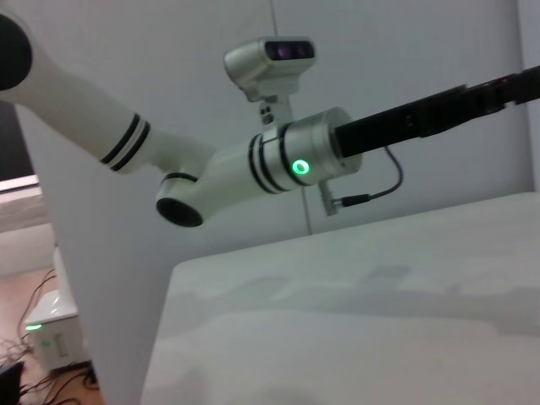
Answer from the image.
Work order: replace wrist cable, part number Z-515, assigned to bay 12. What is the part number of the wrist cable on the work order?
The part number is Z-515.
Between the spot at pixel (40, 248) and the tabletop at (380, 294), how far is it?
307.2 cm
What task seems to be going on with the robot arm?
No clear task is visible; the arm is just held out above an empty white surface.
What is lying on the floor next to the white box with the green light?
Dark cables
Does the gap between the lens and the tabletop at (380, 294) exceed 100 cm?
No
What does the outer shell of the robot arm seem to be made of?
Painted metal or hard plastic
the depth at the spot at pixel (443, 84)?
79.8 cm
